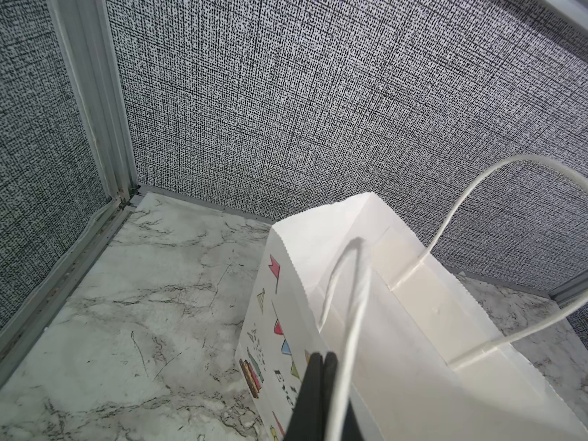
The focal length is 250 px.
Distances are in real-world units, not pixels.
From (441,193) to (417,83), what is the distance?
225 millimetres

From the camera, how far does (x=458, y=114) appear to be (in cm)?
39.4

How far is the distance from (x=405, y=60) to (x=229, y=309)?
0.441 meters

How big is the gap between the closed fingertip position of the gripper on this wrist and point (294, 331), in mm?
57

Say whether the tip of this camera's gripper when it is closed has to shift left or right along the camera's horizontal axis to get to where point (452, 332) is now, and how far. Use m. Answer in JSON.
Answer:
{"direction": "right", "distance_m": 0.114}

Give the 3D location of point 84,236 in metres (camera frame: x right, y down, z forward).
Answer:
(-0.332, 0.024, 0.419)

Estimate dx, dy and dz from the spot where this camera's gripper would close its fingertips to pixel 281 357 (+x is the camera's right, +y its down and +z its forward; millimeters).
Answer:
(-15, 40, 84)

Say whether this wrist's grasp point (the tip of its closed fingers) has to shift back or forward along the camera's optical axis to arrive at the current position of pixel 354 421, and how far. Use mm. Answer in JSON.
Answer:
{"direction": "back", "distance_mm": 32}

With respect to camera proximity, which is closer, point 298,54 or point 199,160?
point 298,54

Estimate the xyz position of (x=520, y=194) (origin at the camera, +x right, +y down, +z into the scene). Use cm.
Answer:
(47.8, -5.0, 47.9)

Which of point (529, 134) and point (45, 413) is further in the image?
point (529, 134)

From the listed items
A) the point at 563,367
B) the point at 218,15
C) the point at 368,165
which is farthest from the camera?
the point at 563,367

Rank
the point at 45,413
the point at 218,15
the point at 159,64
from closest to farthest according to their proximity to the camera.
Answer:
1. the point at 45,413
2. the point at 218,15
3. the point at 159,64

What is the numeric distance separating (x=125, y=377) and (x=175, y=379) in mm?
54

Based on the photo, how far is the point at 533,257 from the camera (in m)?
0.590

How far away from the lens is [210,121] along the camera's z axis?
1.444ft

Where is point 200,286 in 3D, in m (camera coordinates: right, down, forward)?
(-0.145, 0.098, 0.397)

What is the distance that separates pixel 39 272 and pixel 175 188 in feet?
0.745

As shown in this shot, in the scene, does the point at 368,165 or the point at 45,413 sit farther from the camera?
the point at 368,165

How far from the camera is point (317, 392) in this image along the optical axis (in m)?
0.070

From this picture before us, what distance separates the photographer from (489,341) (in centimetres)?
15.7

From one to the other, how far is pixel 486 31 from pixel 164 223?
1.868 feet

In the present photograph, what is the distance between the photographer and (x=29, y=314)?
33.9 centimetres

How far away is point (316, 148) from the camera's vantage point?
0.455 m

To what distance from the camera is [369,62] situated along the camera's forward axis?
1.192 feet

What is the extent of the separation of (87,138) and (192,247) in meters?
0.215

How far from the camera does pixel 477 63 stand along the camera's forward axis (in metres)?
0.348
